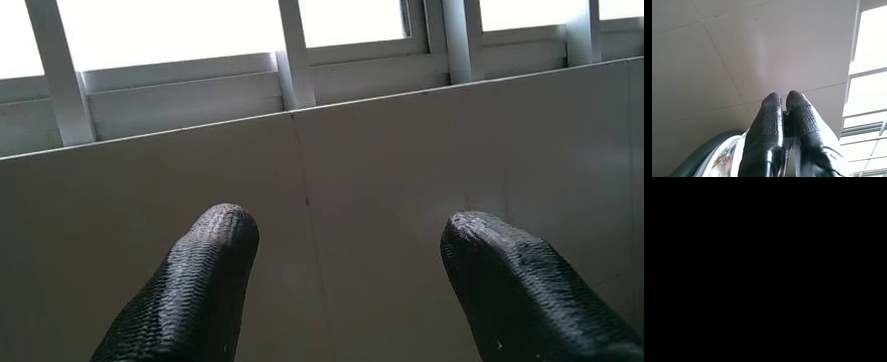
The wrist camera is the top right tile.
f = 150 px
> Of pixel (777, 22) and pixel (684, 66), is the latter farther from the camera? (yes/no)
Yes
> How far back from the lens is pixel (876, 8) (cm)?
33.9
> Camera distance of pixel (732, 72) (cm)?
32.4
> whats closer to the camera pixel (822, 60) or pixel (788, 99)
pixel (788, 99)
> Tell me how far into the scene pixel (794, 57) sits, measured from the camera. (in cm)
29.9
